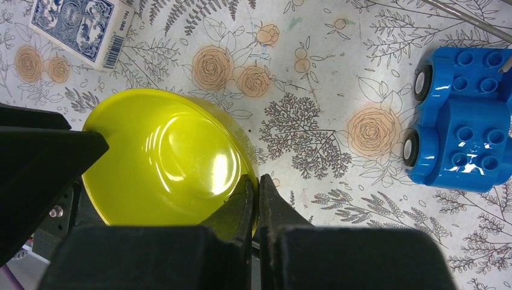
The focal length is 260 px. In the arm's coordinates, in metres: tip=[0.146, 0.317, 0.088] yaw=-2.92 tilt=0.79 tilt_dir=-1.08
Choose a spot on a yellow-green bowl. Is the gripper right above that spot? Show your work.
Yellow-green bowl: pixel (175, 162)
Spot straight below the gripper: (282, 157)
Offset right in the image ≈ -0.064 m
Offset up in the image ≈ 0.004 m
Image right, in the arm's axes = (cos(yaw), sin(yaw)) = (cos(-2.92), sin(-2.92)) = (-0.976, -0.220)
Image up, in the arm's axes = (-sin(yaw), cos(yaw)) = (0.220, -0.976)
Move = offset right × image right + offset up × image up = -0.064 × (-0.976, -0.220) + 0.004 × (0.220, -0.976) = (0.063, 0.010) m
Goal = tip + move = (0.146, 0.317) + (0.063, 0.010) = (0.209, 0.327) m
Length of the move = √(0.063² + 0.010²) = 0.064 m
Lined up (within 0.02 m)? 0.064 ≥ 0.02, so no
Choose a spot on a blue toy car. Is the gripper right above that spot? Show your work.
Blue toy car: pixel (457, 144)
Spot straight below the gripper: (282, 157)
Offset right in the image ≈ 0.117 m
Offset up in the image ≈ 0.018 m
Image right, in the arm's axes = (cos(yaw), sin(yaw)) = (cos(-2.92), sin(-2.92)) = (-0.976, -0.220)
Image up, in the arm's axes = (-sin(yaw), cos(yaw)) = (0.220, -0.976)
Move = offset right × image right + offset up × image up = 0.117 × (-0.976, -0.220) + 0.018 × (0.220, -0.976) = (-0.110, -0.043) m
Goal = tip + move = (0.146, 0.317) + (-0.110, -0.043) = (0.036, 0.274) m
Length of the move = √((-0.110)² + (-0.043)²) = 0.118 m
Lined up (within 0.02 m)? 0.118 ≥ 0.02, so no
